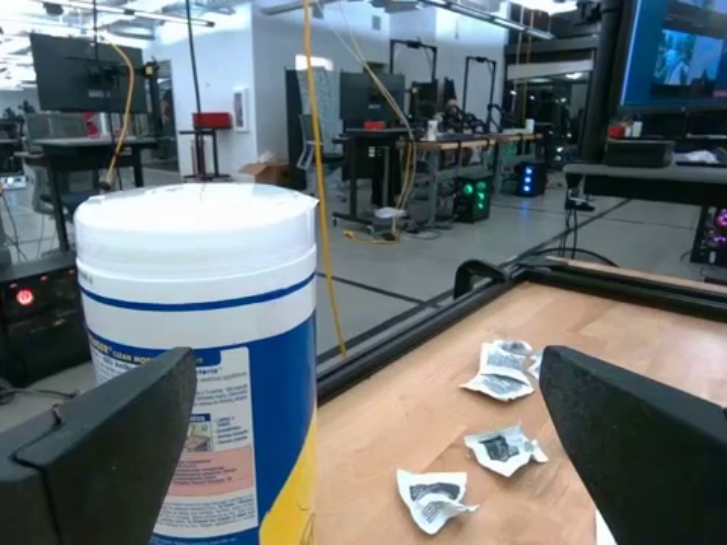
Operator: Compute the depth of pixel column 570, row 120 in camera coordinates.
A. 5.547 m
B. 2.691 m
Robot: A
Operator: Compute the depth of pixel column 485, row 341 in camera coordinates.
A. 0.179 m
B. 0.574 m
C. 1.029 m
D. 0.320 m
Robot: B
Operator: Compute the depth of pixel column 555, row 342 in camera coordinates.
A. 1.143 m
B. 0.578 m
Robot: B
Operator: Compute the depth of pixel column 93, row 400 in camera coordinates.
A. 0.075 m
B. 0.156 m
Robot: A
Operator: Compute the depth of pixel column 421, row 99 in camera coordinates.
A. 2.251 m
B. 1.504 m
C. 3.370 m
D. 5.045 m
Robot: D
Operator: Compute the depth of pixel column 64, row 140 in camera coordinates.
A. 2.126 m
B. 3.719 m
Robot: A
